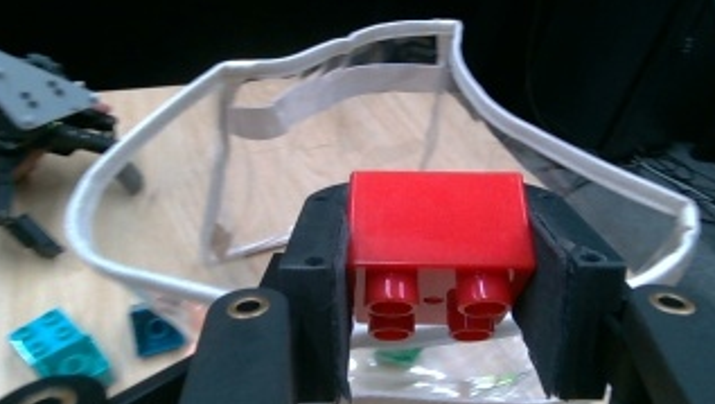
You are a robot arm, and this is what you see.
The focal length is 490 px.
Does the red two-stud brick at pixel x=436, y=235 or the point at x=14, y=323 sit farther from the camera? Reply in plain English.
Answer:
Checking the red two-stud brick at pixel x=436, y=235 against the point at x=14, y=323, the farther from the camera turns out to be the point at x=14, y=323.
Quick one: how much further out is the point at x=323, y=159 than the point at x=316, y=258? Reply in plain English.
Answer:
Subtracting the depth of the point at x=316, y=258 from that of the point at x=323, y=159 gives 18.3 inches.
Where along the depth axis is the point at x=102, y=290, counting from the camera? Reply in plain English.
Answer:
The point at x=102, y=290 is at a depth of 15.2 inches.
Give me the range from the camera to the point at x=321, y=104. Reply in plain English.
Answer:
Looking through the camera, the point at x=321, y=104 is about 13.3 inches away.
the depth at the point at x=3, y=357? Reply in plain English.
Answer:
The depth of the point at x=3, y=357 is 13.3 inches.
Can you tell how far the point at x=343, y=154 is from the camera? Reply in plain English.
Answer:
The point at x=343, y=154 has a depth from the camera of 21.7 inches.
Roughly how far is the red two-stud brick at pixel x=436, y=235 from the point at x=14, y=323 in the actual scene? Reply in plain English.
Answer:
The distance of the red two-stud brick at pixel x=436, y=235 from the point at x=14, y=323 is about 14.8 inches.
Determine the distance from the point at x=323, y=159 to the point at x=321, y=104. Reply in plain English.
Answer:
The distance of the point at x=323, y=159 from the point at x=321, y=104 is about 8.0 inches.
